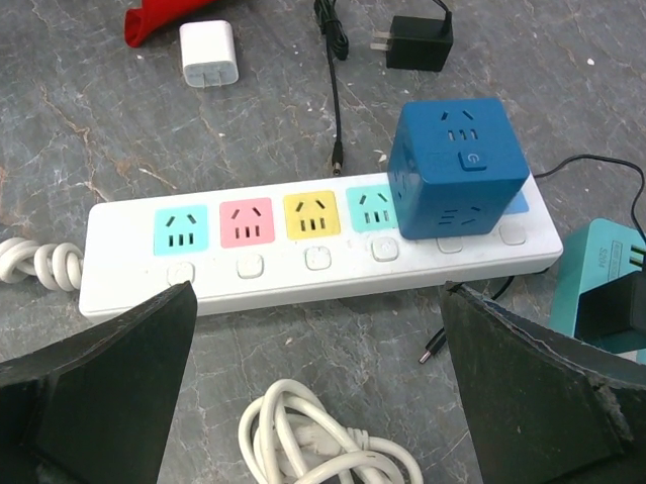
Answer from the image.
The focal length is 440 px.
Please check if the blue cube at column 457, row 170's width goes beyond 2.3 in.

yep

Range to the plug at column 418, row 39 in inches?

13.7 in

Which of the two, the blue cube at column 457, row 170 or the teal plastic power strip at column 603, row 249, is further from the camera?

the teal plastic power strip

